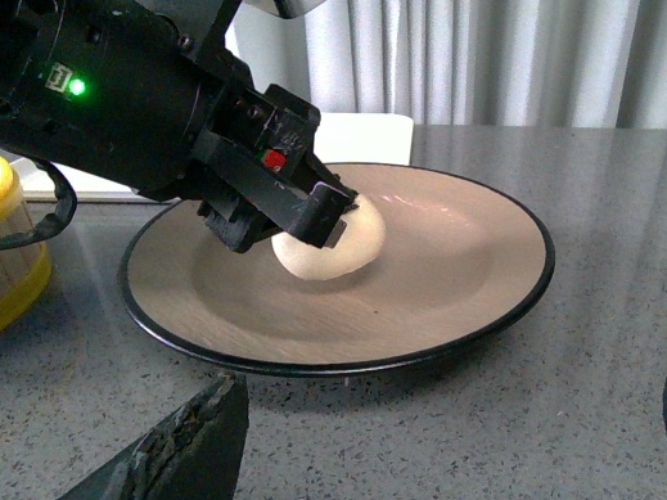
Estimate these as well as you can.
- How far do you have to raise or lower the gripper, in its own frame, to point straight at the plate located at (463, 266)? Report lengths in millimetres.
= 78 down
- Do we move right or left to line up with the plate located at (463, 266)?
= right
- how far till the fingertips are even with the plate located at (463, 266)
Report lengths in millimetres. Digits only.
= 187
